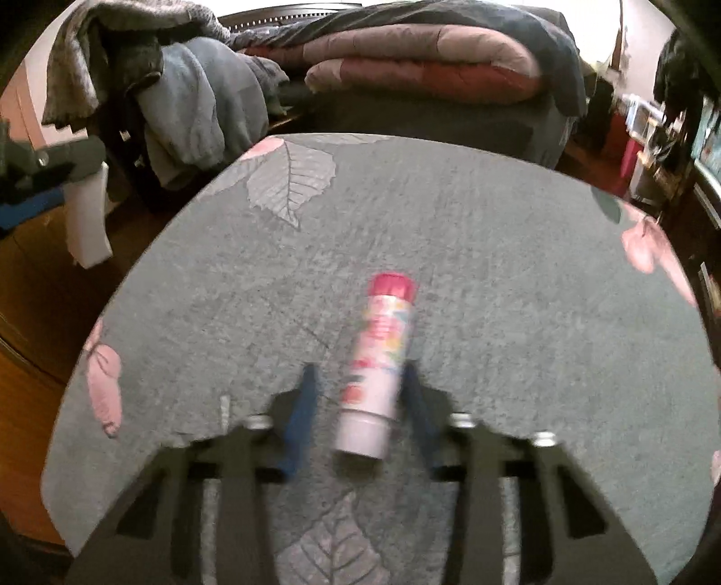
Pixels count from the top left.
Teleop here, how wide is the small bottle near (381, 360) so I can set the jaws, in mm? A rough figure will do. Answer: 21
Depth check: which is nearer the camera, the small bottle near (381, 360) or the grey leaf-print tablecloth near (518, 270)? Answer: small bottle
